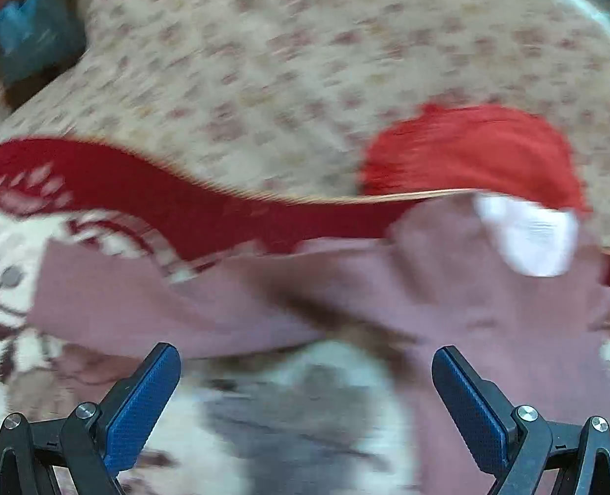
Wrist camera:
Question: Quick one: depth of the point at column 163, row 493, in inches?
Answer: 5.8 inches.

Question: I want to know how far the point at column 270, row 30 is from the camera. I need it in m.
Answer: 0.363 metres.

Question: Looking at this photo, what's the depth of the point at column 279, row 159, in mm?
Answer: 413 millimetres.

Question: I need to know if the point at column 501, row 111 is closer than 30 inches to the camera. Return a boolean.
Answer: True

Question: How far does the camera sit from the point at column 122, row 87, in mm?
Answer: 379 millimetres.

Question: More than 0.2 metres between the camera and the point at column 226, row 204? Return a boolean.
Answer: True

